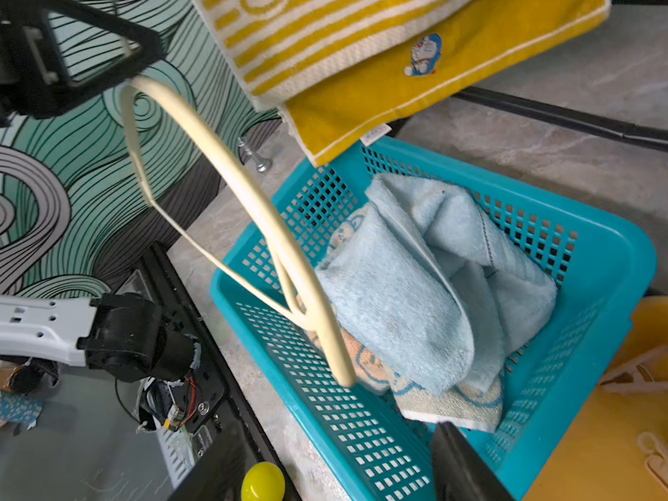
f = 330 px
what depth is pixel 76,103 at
About 20.4 cm.
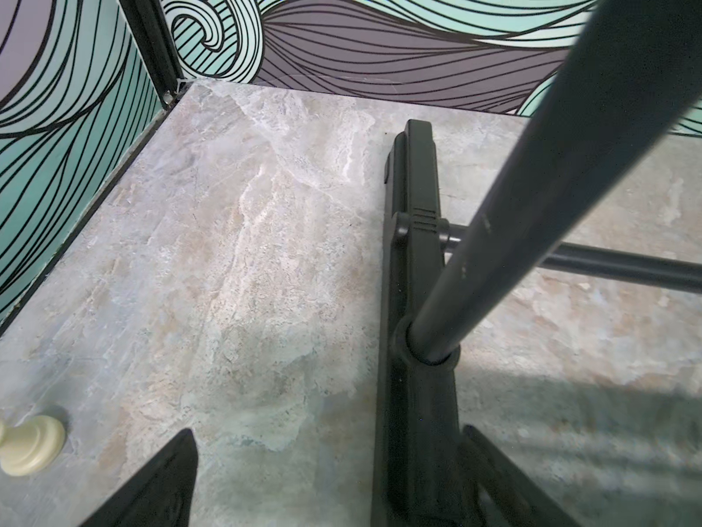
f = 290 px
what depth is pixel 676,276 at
About 22.1 cm.
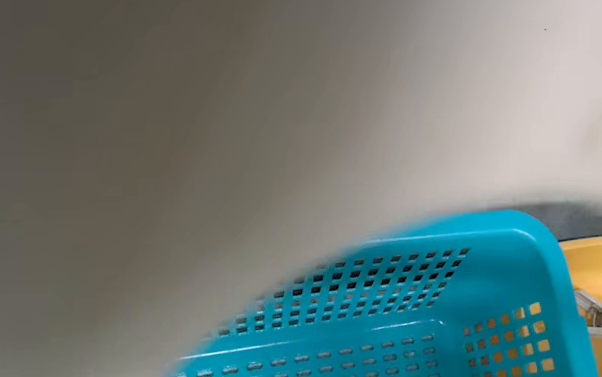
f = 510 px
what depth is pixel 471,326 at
About 33.4 cm.
